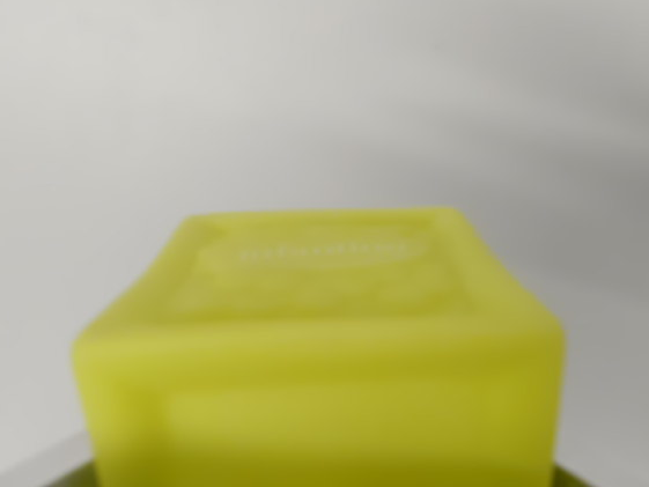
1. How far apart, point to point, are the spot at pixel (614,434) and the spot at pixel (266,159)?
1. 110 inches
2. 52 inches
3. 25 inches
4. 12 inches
4.
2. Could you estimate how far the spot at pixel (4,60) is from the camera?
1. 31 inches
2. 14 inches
2.
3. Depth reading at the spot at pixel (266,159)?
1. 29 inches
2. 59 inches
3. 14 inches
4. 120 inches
3.
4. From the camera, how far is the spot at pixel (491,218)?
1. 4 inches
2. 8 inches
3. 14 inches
3.
